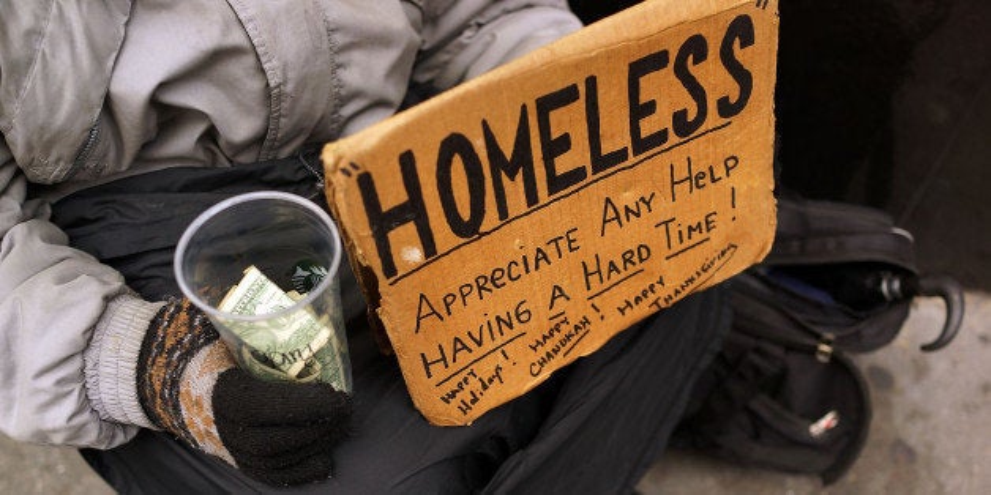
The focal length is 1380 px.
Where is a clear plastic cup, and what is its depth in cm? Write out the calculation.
Position in the image: (270, 286)
Endpoints: (220, 202), (336, 388)
Span in pixels = √((336 − 220)² + (388 − 202)²) = 219 px
Actual span ≈ 15.5 cm
Depth = focal length × actual span / span in pixels = 1380 × 15.5 / 219 = 97.7 cm
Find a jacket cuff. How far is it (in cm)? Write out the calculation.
Position in the image: (119, 360)
Endpoints: (112, 420), (125, 294)
Span in pixels = √((125 − 112)² + (420 − 294)²) = 127 px
Actual span ≈ 9.2 cm
Depth = focal length × actual span / span in pixels = 1380 × 9.2 / 127 = 100.0 cm
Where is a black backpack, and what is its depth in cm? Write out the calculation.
Position in the image: (808, 341)
Endpoints: (736, 461), (887, 215)
Span in pixels = √((887 − 736)² + (461 − 215)²) = 289 px
Actual span ≈ 29.8 cm
Depth = focal length × actual span / span in pixels = 1380 × 29.8 / 289 = 142.3 cm
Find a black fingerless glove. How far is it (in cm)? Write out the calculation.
Position in the image: (235, 402)
Endpoints: (142, 347), (332, 465)
Span in pixels = √((332 − 142)² + (465 − 347)²) = 224 px
Actual span ≈ 15.8 cm
Depth = focal length × actual span / span in pixels = 1380 × 15.8 / 224 = 97.3 cm
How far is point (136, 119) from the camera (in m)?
1.04
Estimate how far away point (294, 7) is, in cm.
106.4
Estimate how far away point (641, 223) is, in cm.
102.2
